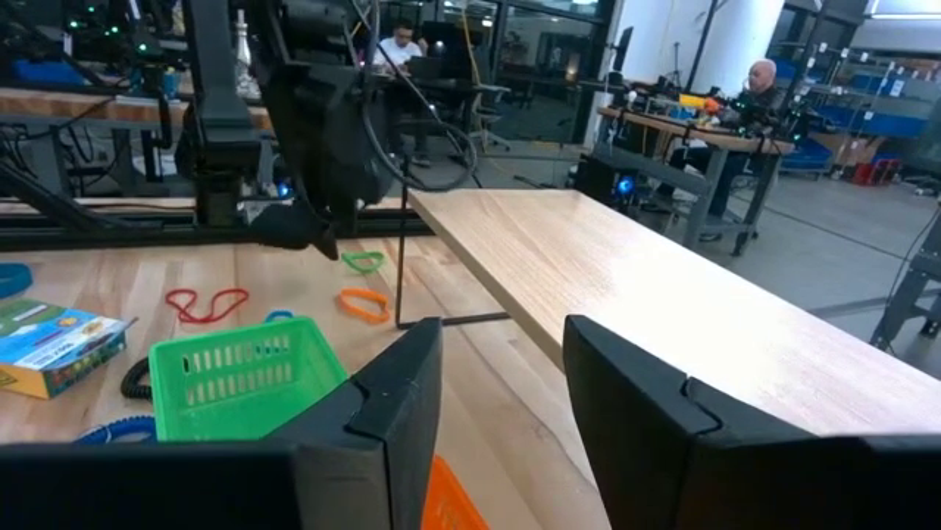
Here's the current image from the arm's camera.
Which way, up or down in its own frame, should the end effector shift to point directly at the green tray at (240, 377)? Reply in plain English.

It's down.

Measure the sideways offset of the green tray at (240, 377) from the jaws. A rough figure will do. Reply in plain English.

18 centimeters left.

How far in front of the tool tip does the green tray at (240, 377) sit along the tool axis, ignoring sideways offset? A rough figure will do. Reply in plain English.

About 21 centimeters.

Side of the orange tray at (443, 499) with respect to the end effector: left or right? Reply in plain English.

Going by the photo, left.

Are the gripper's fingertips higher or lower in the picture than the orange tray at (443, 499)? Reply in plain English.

The gripper's fingertips are higher in the picture.

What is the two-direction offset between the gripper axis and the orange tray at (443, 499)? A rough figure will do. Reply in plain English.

Shift 2 centimeters left and 16 centimeters down.

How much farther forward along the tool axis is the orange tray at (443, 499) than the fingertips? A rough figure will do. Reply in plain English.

About 10 centimeters, forward only.

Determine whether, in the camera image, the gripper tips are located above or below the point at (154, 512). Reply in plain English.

In the camera image, the gripper tips are above the point at (154, 512).

